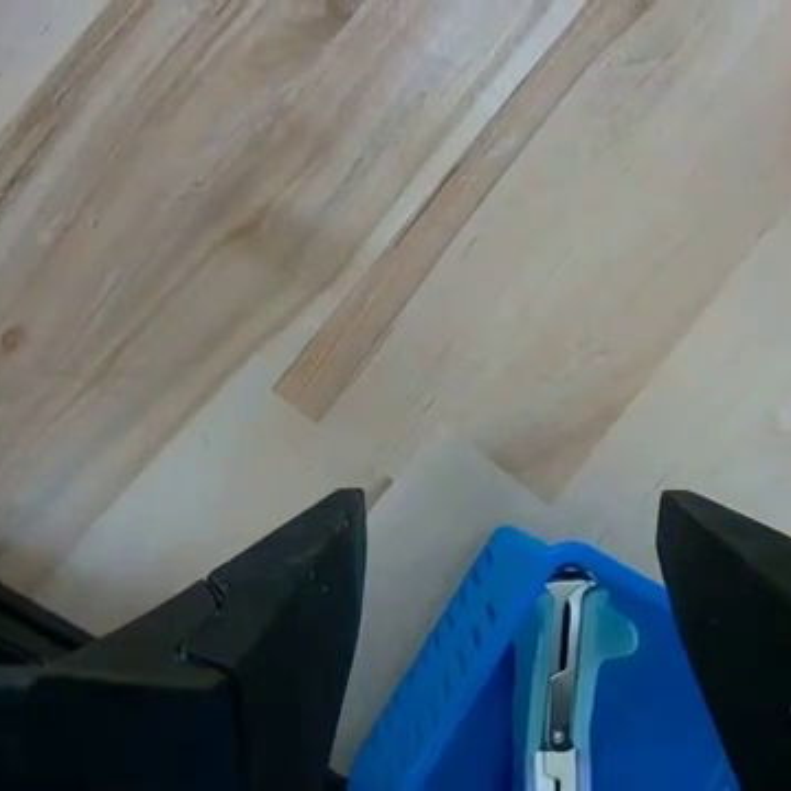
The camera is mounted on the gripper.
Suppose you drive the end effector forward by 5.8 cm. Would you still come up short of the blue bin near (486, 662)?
No
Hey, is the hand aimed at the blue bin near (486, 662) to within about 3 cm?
No
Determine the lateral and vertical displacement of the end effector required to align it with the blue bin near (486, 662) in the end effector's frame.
0.1 cm left, then 6.0 cm down
